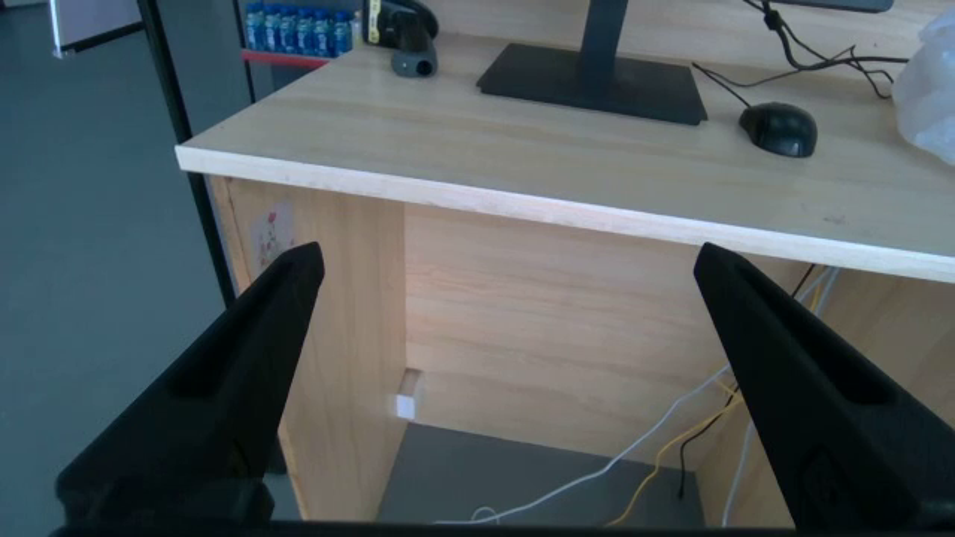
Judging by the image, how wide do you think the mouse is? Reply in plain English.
It's about 6.5 cm across.
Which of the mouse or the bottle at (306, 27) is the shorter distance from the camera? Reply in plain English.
Closer: the mouse
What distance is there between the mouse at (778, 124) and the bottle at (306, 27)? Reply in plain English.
I get 128.8 cm.
